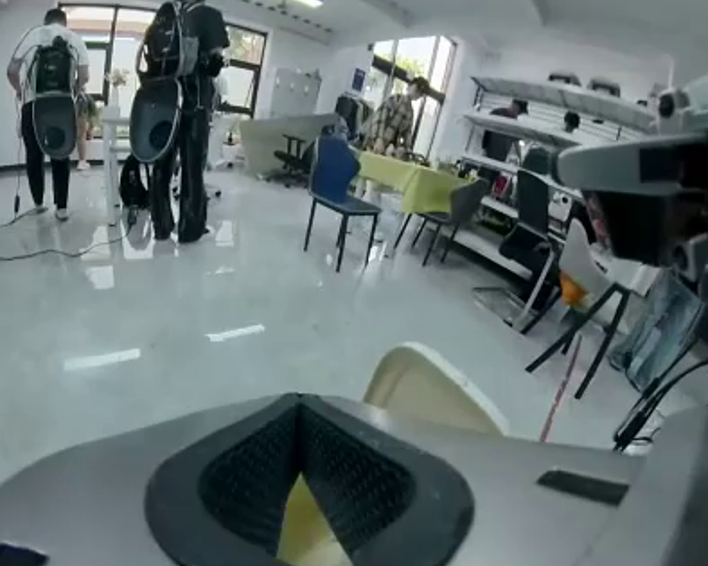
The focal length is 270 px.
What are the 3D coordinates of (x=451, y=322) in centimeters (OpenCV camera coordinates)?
(59.7, 24.0, 166.5)

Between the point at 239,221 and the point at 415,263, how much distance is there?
61.13 inches

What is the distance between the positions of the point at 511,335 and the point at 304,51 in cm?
540.1

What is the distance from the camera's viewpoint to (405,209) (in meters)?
2.052

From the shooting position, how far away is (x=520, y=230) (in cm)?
177.7

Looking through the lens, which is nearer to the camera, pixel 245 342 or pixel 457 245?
pixel 245 342

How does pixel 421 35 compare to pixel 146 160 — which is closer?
pixel 146 160

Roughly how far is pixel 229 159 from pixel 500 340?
15.405ft

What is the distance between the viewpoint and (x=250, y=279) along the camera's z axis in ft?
4.718

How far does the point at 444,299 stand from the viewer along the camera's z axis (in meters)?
1.908

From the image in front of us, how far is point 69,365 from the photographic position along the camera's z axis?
0.603m

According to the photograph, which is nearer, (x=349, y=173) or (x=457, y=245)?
(x=349, y=173)

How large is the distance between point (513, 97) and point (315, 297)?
323.2cm

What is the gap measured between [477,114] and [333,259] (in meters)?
2.163

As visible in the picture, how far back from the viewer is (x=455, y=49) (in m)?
5.742

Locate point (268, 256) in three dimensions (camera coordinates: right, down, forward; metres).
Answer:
(-0.563, -0.179, 1.737)

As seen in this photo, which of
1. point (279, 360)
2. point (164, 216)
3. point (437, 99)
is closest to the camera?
point (279, 360)

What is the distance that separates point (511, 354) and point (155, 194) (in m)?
2.351

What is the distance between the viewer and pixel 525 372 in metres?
1.409

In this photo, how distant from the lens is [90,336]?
73.3 cm

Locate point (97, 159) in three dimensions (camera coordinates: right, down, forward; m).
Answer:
(-3.799, -1.902, 2.743)

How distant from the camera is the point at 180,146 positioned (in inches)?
49.57

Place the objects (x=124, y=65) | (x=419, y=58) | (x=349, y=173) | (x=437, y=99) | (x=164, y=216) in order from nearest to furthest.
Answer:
(x=164, y=216) < (x=349, y=173) < (x=124, y=65) < (x=419, y=58) < (x=437, y=99)
